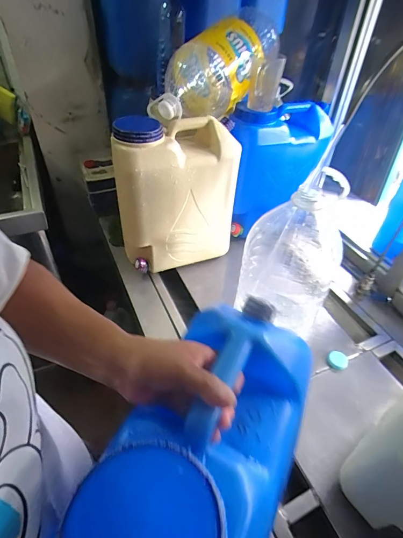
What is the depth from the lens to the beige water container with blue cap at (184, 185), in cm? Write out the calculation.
Edges: (176, 119), (175, 268)
Real size across the view: about 41.3 cm
Size in pixels = sqrt((176 - 175)^2 + (268 - 119)^2) = 149 px
Focal length: about 320 px
Distance from the camera = focal length * real size / size in pixels = 320 * 41.3 / 149 = 88.7 cm
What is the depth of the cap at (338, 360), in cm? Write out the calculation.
Edges: (326, 360), (348, 360)
Real size across the view: about 5.4 cm
Size in pixels = 348 - 326 = 22 px
Distance from the camera = focal length * real size / size in pixels = 320 * 5.4 / 22 = 78.5 cm
